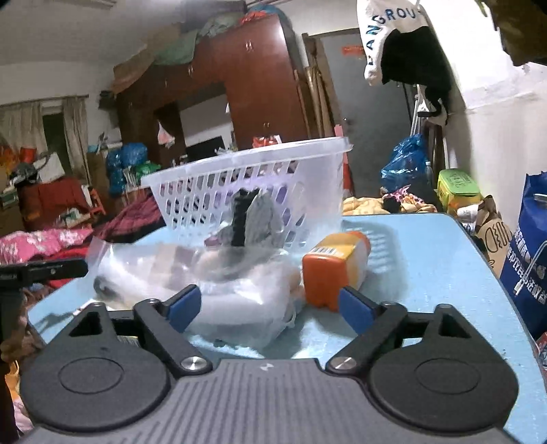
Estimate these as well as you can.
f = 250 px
From where the picture was taken, point (193, 123) is about 10.5ft away.
Of point (363, 305) and point (357, 205), the one in front from the camera's view is point (363, 305).
A string stretched from point (85, 206) to point (81, 69) would measure 7.7ft.
In this image, the depth of point (85, 206) is roughly 8.7ft.
The distance separating point (471, 127) and point (363, 305) is roughly 3.9ft.
